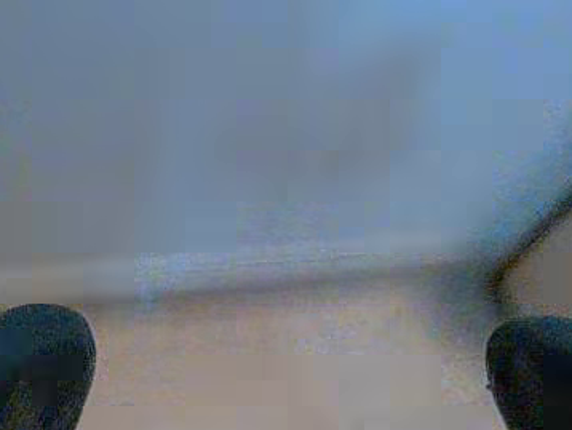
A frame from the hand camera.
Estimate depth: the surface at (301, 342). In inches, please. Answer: 31.9 inches
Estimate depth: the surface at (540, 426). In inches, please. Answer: 3.5 inches
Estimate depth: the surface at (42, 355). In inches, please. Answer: 3.1 inches
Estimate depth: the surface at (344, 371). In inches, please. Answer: 31.5 inches
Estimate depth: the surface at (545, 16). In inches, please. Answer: 19.8 inches
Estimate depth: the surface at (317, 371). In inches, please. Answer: 31.2 inches
